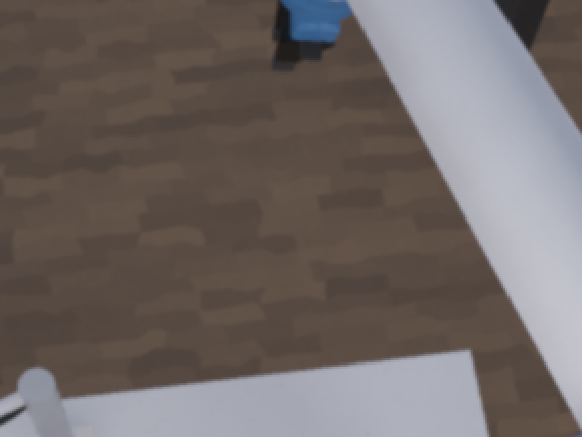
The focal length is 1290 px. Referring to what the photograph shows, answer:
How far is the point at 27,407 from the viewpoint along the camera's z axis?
0.987 metres

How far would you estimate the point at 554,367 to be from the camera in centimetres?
60.4

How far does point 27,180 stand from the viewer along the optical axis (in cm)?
220.1

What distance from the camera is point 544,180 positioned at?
635 mm
